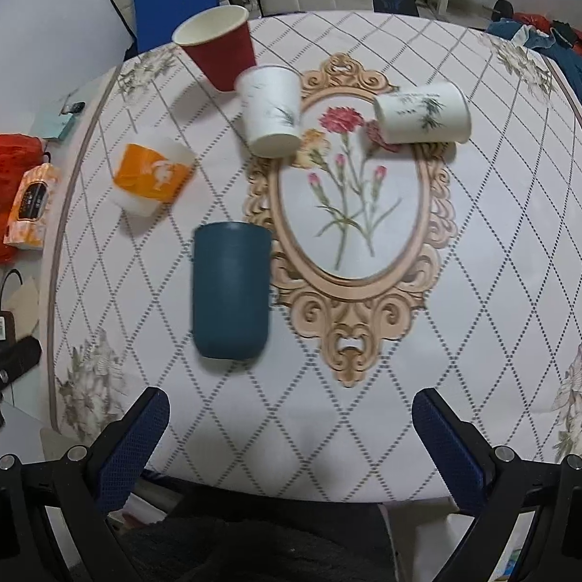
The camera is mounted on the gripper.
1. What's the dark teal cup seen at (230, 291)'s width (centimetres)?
Approximately 6.5 cm.
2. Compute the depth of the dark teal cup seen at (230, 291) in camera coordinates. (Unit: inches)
It's roughly 8.6 in from the lens.
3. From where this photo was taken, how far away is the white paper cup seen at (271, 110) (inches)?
Around 8.9 in.
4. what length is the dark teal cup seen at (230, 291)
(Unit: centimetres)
close to 11.0 cm
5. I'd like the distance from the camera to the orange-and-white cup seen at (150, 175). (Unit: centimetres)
I'd say 24.4 cm.
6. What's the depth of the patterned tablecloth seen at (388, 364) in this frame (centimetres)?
It's 24.7 cm away.
